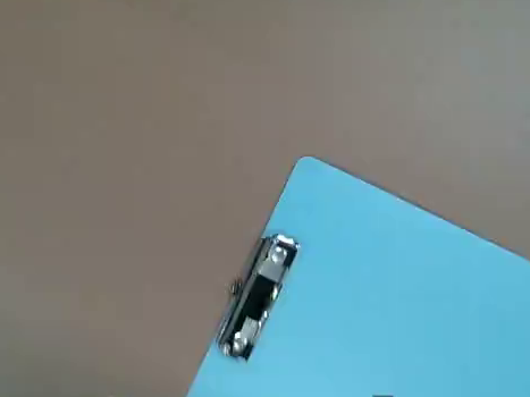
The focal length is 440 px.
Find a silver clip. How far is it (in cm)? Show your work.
Position in the image: (254, 292)
Edge pixels: (224, 354), (280, 235)
Size in pixels = √((280 - 224)² + (354 - 235)²) = 132 px
Physical size ≈ 10.0 cm
Distance from the camera = focal length · physical size / size in pixels = 440 · 10.0 / 132 = 33.3 cm
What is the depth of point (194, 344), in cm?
33.6
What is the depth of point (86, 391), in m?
0.341
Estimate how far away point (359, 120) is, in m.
0.319
